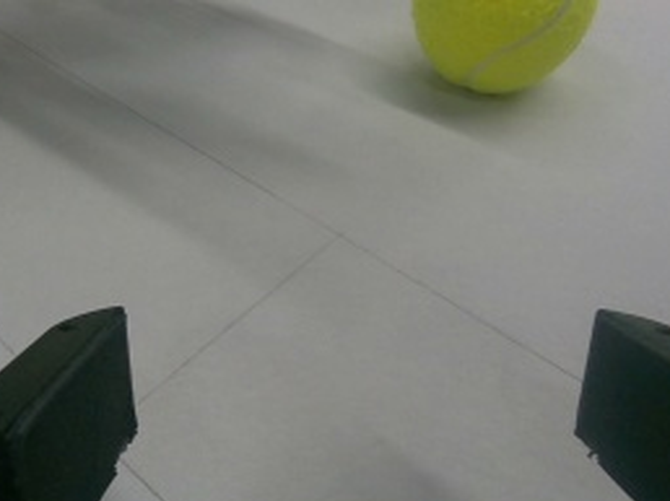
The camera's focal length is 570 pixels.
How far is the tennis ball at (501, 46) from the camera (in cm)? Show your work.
Physical span ≈ 5.3 cm
Edge pixels: (424, 46), (575, 46)
Span in the image = 575 - 424 = 151 px
Distance = focal length × physical span / span in the image = 570 × 5.3 / 151 = 20.0 cm
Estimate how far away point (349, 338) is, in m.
0.154
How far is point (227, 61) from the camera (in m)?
0.242
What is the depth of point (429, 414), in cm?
14.1
